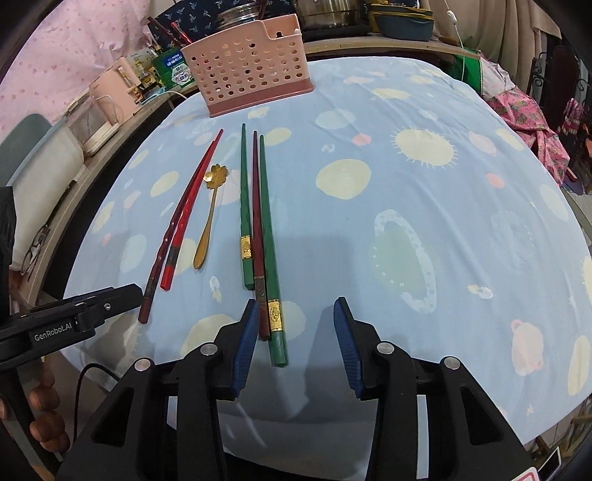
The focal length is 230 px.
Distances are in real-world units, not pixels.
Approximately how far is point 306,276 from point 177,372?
0.094 metres

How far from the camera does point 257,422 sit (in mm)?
99

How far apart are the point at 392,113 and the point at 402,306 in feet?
0.725

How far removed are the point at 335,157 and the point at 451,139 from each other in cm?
13.0

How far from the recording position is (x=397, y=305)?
11.9 centimetres

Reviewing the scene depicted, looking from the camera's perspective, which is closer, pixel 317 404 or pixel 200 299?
pixel 317 404

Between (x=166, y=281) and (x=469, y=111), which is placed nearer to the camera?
(x=166, y=281)

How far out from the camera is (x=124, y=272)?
0.188 meters

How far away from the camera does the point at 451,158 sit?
0.545 ft

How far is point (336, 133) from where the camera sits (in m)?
0.215

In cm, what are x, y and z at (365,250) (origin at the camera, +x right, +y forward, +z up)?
(4.3, 14.2, -0.1)

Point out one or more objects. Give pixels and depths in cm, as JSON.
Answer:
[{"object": "blue cloth", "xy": [407, 178], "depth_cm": 16.4}, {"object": "pink basket", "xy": [252, 74], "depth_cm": 27.3}, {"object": "green chopstick", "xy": [269, 237], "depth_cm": 16.1}, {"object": "maroon chopstick", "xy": [256, 207], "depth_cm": 18.1}]

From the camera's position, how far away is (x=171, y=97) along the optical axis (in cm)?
56.8

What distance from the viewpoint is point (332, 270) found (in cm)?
14.0

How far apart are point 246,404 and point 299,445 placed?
3.8cm

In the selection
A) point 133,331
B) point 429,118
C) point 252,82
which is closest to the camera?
point 133,331

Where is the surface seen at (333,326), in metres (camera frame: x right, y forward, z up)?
(0.020, 0.122, -0.043)

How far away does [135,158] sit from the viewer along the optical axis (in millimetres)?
348
